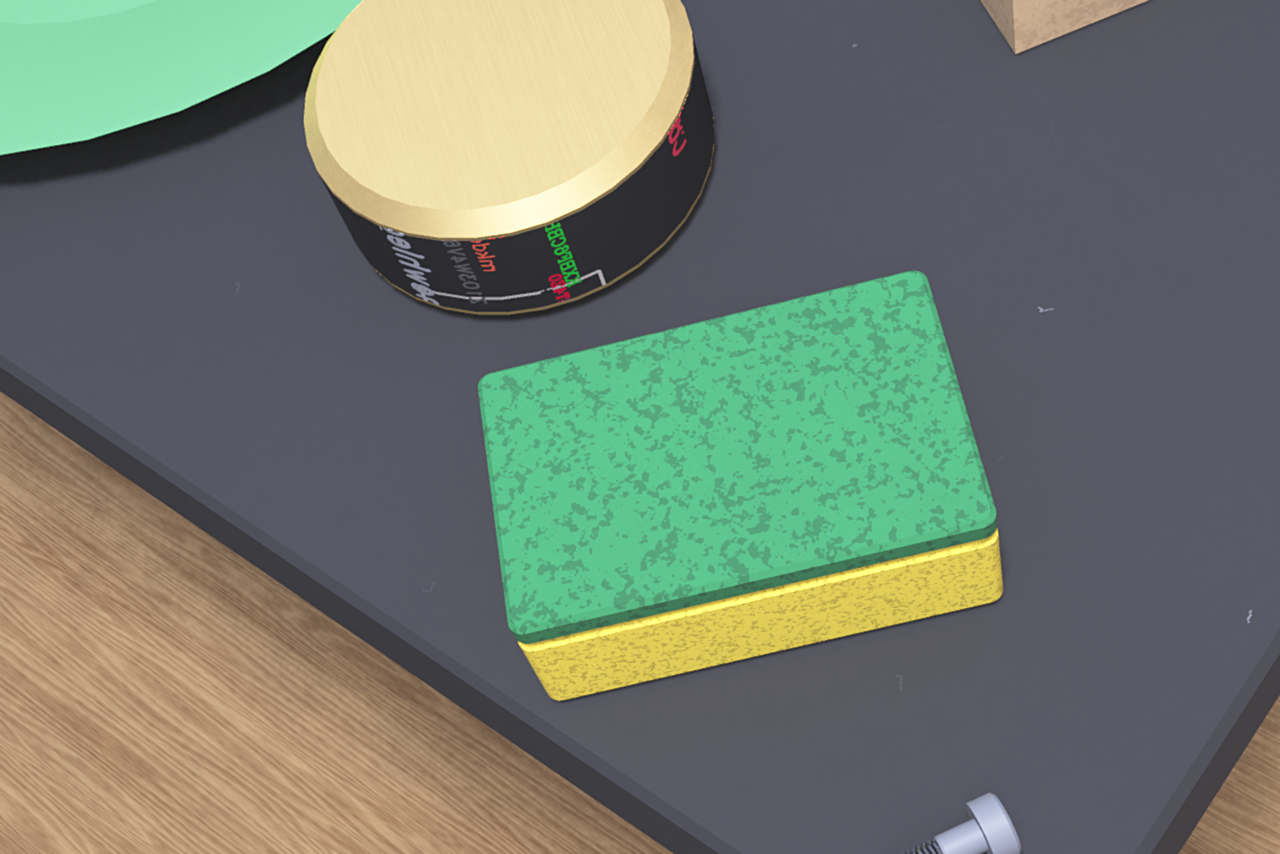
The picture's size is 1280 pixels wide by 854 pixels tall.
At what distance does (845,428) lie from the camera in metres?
0.35

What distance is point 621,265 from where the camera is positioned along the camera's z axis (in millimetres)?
407

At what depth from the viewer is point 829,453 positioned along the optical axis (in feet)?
1.13

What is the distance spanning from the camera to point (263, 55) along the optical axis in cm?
44.8

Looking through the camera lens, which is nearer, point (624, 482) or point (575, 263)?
point (624, 482)

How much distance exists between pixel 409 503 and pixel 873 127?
13.0 cm

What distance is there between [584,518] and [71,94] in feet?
0.63

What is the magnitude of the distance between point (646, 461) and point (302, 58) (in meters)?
0.17

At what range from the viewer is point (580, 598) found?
33.9 centimetres

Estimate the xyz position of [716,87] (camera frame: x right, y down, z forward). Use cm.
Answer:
(1.7, -7.7, 43.8)

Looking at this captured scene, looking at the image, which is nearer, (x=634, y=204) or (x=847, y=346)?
(x=847, y=346)

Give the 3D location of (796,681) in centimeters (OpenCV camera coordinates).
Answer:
(2.9, 4.7, 35.8)

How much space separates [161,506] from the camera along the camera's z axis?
1.54m

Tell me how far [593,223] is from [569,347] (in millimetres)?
29

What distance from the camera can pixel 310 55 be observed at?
0.47 meters

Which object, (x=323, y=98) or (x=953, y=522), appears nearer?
(x=953, y=522)

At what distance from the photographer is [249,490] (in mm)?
405
